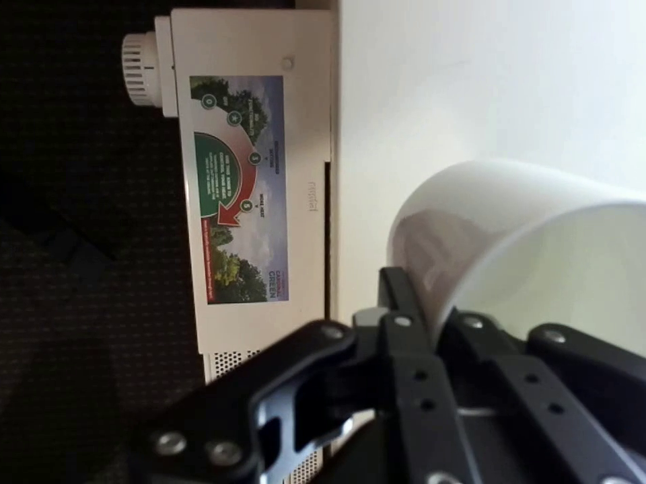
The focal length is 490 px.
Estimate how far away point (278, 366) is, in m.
0.11
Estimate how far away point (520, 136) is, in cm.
26.0
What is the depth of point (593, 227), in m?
0.19
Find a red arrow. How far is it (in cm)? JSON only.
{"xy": [227, 214], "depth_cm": 43.7}
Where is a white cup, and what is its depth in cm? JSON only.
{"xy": [612, 251], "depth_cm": 18.3}
